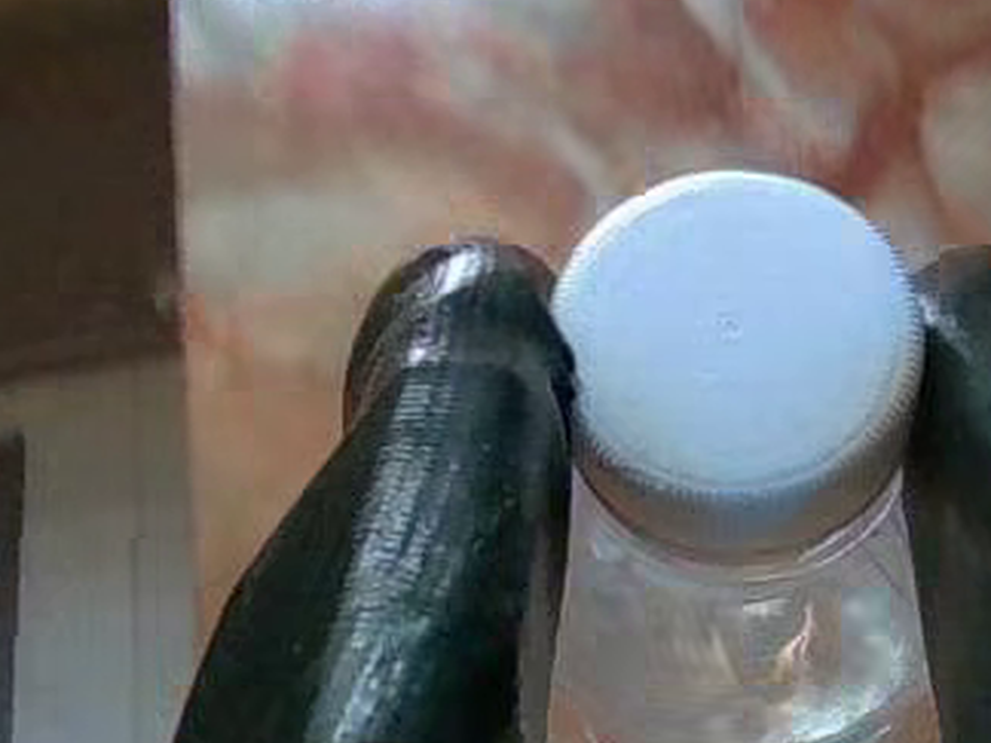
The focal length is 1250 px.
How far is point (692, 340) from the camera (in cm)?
9.4
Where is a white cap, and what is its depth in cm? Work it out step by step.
Position in the image: (738, 313)
Edge pixels: (713, 171), (776, 551)
Size in pixels = sqrt((776 - 713)^2 + (551 - 171)^2) = 385 px
Actual size: about 3.1 cm
Distance = focal length * actual size / size in pixels = 1250 * 3.1 / 385 = 10.1 cm
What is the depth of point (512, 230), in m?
0.29
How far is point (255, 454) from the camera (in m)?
0.26
